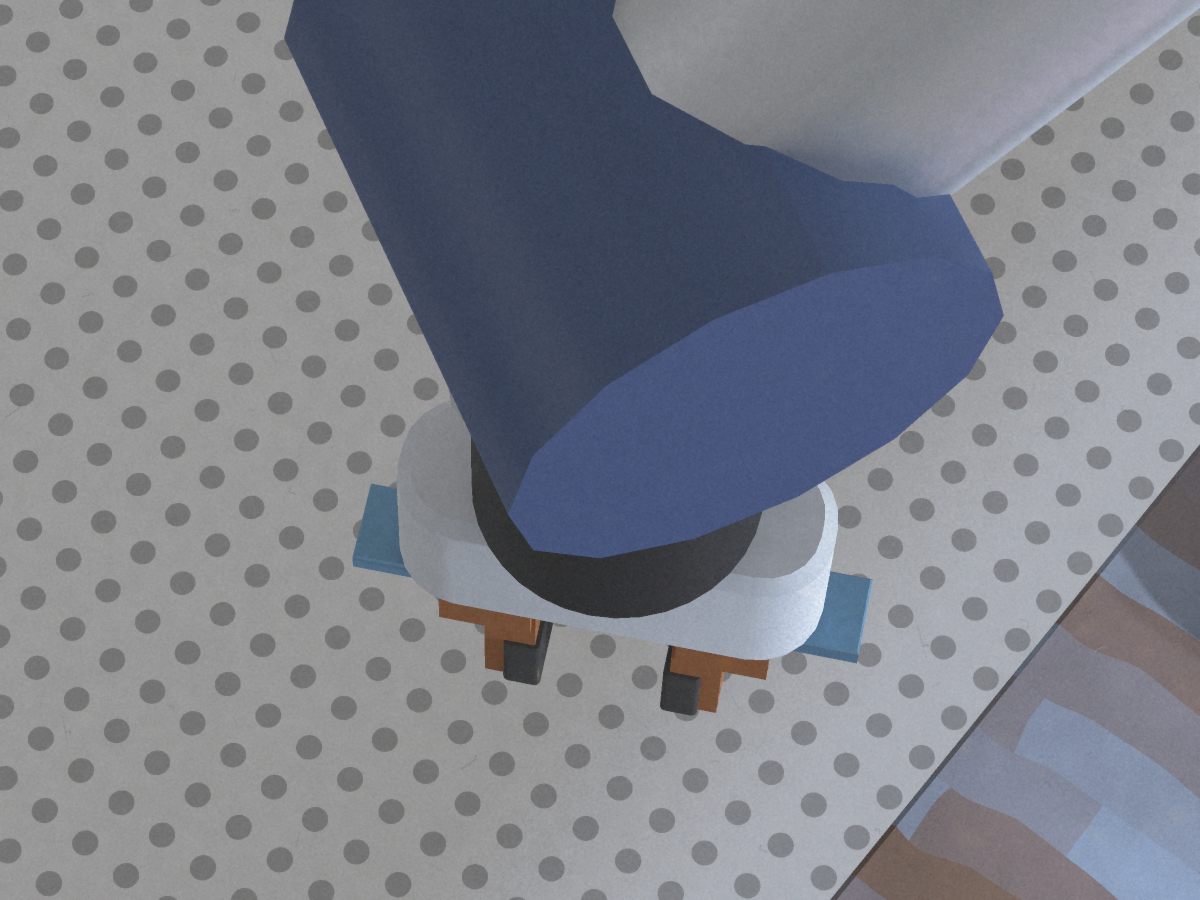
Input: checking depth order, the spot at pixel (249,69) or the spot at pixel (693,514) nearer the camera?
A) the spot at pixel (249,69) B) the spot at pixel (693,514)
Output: B) the spot at pixel (693,514)
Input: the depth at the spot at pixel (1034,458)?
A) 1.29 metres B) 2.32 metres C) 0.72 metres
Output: B) 2.32 metres
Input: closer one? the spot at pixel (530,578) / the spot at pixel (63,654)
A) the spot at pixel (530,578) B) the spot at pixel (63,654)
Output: A) the spot at pixel (530,578)
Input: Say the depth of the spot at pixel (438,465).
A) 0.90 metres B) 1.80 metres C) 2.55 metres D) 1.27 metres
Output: A) 0.90 metres
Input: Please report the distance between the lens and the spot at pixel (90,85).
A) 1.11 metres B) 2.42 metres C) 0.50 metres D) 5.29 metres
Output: B) 2.42 metres
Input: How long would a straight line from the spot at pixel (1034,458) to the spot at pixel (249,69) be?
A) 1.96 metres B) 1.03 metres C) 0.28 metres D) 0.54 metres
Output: D) 0.54 metres
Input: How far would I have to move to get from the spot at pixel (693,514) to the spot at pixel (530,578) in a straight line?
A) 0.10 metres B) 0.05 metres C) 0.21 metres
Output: A) 0.10 metres
